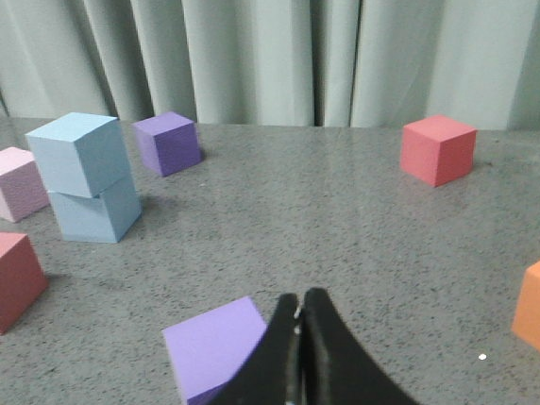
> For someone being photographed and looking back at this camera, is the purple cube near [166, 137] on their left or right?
Right
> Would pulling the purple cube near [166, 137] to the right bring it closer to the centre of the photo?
Yes
